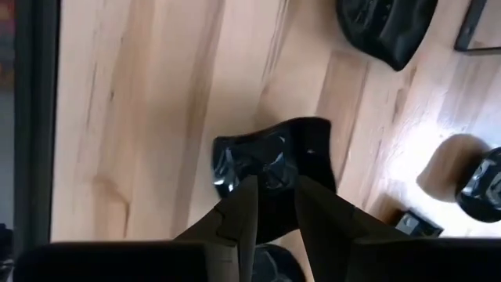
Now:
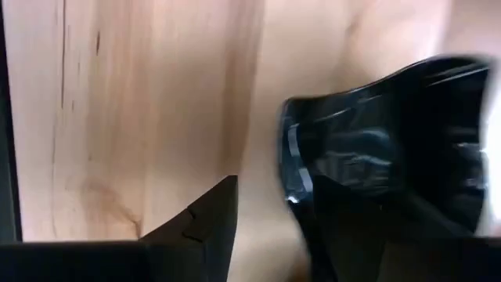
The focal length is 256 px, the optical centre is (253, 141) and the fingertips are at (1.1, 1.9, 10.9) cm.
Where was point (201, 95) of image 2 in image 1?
[172, 124]
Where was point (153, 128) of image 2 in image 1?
[142, 143]
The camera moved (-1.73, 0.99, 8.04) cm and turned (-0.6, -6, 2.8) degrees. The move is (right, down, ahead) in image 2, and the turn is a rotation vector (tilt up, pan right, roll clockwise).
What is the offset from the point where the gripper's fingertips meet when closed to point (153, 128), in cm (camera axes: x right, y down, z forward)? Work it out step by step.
Match in image 1: (142, 143)
Lens distortion: small, but there's too little parallax to triangulate reliably
Depth by eye ~ 11.3 cm
Right of the camera = (x - centre x) * depth / focal length = (153 - 253) * 11.3 / 256 = -4.4 cm
Down from the camera = (y - centre y) * depth / focal length = (128 - 141) * 11.3 / 256 = -0.6 cm
Offset = (right, down, depth) - fingertips = (-4.4, -0.6, 11.3) - (1.1, 1.9, 10.9) = (-5.5, -2.5, 0.4) cm
Would closing now pinch that exact spot? no
